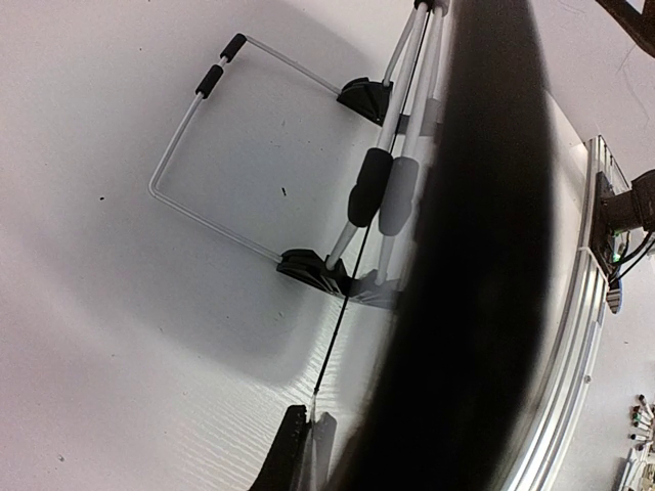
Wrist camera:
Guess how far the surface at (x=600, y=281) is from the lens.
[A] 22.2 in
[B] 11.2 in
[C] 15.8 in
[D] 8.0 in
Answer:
C
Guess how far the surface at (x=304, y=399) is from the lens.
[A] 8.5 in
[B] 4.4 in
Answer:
A
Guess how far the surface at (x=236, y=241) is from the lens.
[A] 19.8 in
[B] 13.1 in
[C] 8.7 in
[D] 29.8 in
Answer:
C
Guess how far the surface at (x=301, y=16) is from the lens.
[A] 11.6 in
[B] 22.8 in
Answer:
A
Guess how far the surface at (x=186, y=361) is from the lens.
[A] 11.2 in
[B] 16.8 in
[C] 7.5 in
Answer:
C
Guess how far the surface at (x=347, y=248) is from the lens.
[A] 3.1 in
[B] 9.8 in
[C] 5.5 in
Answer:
B
